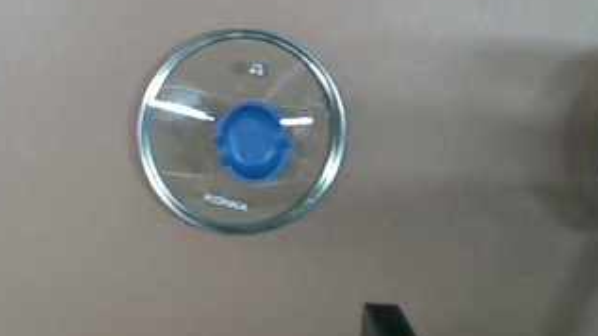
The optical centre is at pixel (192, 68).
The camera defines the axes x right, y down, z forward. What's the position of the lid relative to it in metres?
(0.038, 0.050, 0.564)
